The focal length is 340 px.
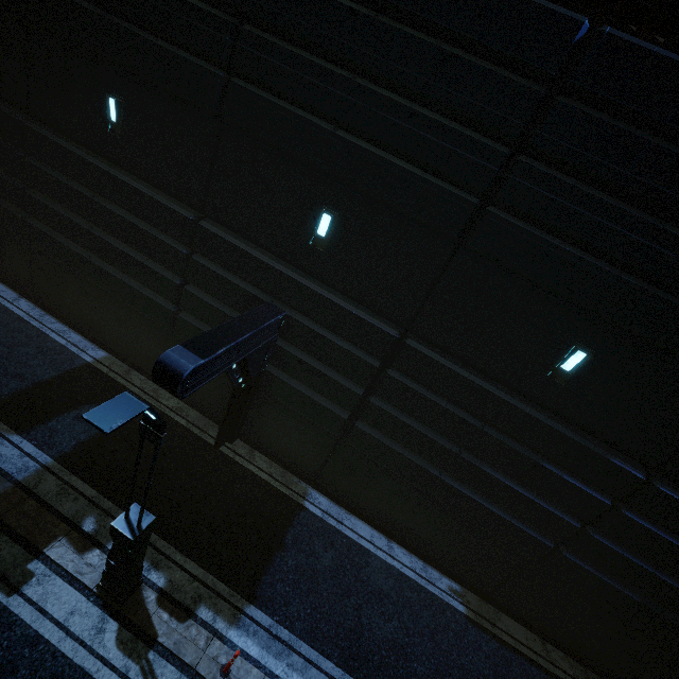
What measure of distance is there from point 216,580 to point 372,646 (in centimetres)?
391

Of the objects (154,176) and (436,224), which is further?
(154,176)

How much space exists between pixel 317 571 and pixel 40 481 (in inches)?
272

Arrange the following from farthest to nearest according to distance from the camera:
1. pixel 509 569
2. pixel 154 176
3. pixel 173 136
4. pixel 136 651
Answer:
pixel 509 569 > pixel 154 176 > pixel 173 136 > pixel 136 651

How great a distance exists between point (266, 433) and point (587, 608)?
9948mm

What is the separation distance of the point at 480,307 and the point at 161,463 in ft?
29.9

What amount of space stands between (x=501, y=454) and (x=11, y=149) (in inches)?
624

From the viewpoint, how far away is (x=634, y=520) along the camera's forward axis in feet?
24.8

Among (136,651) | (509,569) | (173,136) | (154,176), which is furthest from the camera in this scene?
(509,569)

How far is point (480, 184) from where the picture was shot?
6.32m

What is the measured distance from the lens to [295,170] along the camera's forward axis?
757 cm

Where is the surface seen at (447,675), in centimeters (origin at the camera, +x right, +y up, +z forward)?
(253, -790, 799)

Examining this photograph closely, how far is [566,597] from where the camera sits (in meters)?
9.12

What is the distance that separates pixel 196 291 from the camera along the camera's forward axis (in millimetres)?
9477

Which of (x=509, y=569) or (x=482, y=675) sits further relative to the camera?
(x=509, y=569)

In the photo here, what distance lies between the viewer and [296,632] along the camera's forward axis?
294 inches

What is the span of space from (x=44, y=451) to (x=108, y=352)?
411cm

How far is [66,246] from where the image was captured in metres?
10.5

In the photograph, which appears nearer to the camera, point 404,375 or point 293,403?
point 404,375

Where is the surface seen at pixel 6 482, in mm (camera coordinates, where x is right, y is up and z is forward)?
(-7351, -3154, 7504)

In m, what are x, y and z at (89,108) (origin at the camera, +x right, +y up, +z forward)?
(-6.45, 5.95, 8.76)

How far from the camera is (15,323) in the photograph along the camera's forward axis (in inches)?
436

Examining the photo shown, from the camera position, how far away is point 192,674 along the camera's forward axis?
20.7 feet
